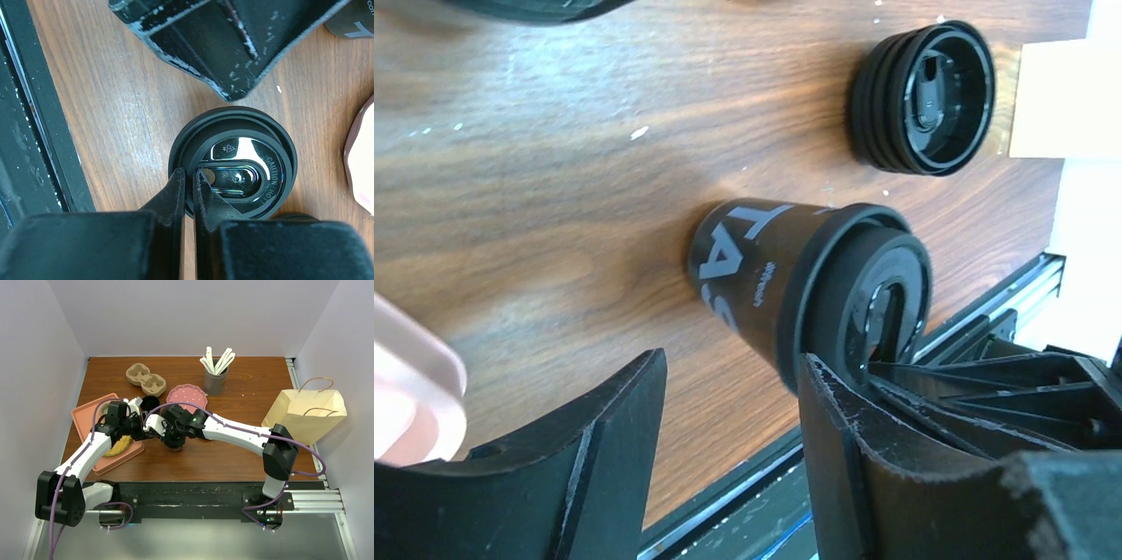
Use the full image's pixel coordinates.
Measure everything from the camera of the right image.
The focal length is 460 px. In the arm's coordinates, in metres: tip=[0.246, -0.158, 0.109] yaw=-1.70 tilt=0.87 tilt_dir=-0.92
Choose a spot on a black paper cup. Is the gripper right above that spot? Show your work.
Black paper cup: pixel (742, 274)
Spot straight below the gripper: (603, 289)
Error right in the image: about 0.040 m
Error up in the image: about 0.013 m
Image right, in the arm's axes = (cos(yaw), sin(yaw)) = (cos(-1.70), sin(-1.70)) = (-0.129, -0.992)
Image up, in the arm's axes = (-sin(yaw), cos(yaw)) = (0.992, -0.129)
Move = error right * image right + error up * image up = 0.040 * (-0.129, -0.992) + 0.013 * (0.992, -0.129) = (0.008, -0.041) m
Target = tip + move = (0.246, -0.158) + (0.008, -0.041) = (0.254, -0.199) m
Length of the move = sqrt(0.008^2 + (-0.041)^2) = 0.042 m
Lined up (within 0.02 m)? 0.042 >= 0.02, so no
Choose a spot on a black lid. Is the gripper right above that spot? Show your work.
Black lid: pixel (924, 81)
Spot straight below the gripper: (603, 289)
Error right in the image: about 0.196 m
Error up in the image: about 0.110 m
Image right, in the arm's axes = (cos(yaw), sin(yaw)) = (cos(-1.70), sin(-1.70)) = (-0.129, -0.992)
Image up, in the arm's axes = (-sin(yaw), cos(yaw)) = (0.992, -0.129)
Move = error right * image right + error up * image up = 0.196 * (-0.129, -0.992) + 0.110 * (0.992, -0.129) = (0.084, -0.209) m
Target = tip + move = (0.246, -0.158) + (0.084, -0.209) = (0.330, -0.367) m
Length of the move = sqrt(0.084^2 + (-0.209)^2) = 0.225 m
Lined up (within 0.02 m)? 0.225 >= 0.02, so no
